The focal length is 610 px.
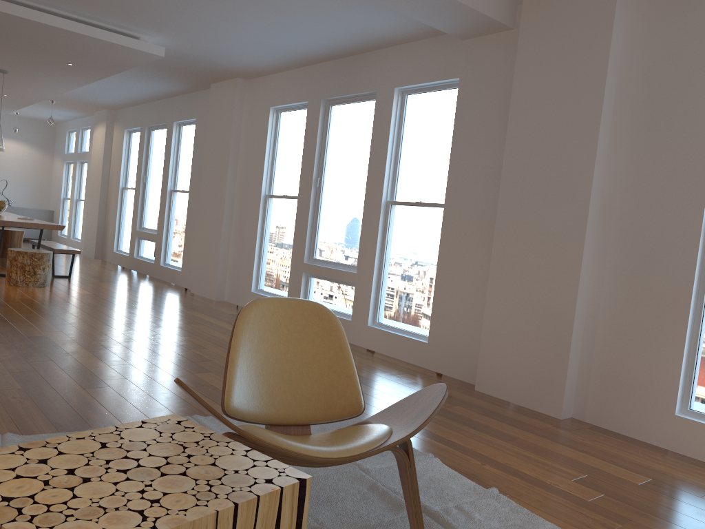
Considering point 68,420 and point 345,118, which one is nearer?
point 68,420

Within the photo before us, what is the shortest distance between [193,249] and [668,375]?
20.5 feet

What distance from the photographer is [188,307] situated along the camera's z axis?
672 cm

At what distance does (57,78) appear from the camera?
7.66 meters

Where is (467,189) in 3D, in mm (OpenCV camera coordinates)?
(884, -581, 4707)

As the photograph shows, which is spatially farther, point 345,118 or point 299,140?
point 299,140

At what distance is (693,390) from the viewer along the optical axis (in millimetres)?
3477

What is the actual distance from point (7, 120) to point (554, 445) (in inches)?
546

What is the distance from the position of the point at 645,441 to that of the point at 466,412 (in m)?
1.04

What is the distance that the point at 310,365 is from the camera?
2436 mm

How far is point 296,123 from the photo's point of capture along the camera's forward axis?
6.75 metres

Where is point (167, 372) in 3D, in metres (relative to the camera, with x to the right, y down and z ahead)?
(-1.19, 0.70, 3.94)

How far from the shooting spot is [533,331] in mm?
4060

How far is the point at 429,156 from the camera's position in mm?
5184

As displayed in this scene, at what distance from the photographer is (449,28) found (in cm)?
458

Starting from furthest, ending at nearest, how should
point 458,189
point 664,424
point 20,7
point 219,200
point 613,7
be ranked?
point 219,200
point 20,7
point 458,189
point 613,7
point 664,424

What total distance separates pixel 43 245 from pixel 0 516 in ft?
26.7

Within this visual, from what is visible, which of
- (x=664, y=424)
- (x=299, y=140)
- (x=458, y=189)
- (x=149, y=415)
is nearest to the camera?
(x=149, y=415)

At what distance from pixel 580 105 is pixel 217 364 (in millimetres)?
2975

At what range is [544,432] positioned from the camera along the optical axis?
11.7 ft

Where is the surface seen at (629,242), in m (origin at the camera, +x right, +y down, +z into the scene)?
(1.69, -0.14, 3.72)

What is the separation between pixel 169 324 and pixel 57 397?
2.38 meters

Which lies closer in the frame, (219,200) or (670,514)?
(670,514)
